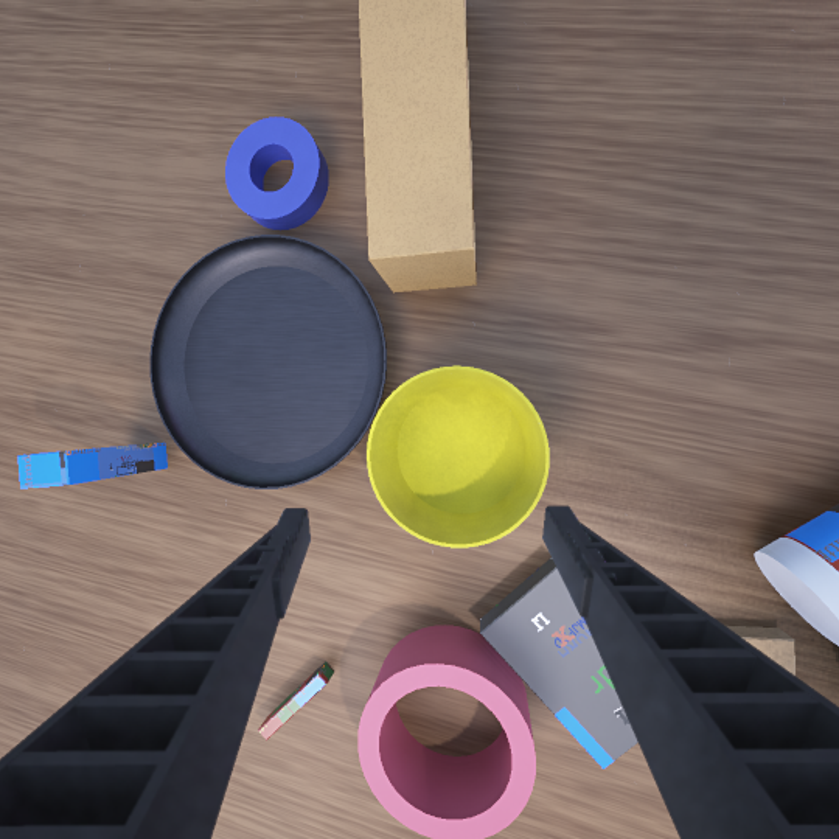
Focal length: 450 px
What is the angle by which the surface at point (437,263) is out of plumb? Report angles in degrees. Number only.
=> 0
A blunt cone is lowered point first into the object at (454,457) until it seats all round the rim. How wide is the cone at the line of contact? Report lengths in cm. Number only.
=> 9.7
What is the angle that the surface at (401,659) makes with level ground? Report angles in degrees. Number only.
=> 89
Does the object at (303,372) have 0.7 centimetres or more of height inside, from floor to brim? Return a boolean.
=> true
